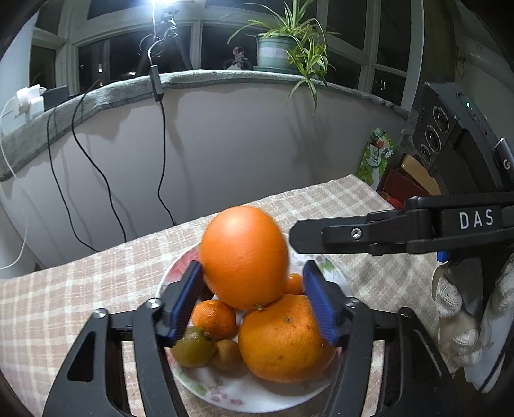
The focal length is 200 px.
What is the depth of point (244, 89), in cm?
34.9
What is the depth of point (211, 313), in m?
0.137
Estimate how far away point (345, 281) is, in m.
0.170
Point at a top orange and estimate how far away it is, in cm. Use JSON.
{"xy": [243, 248], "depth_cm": 11.3}
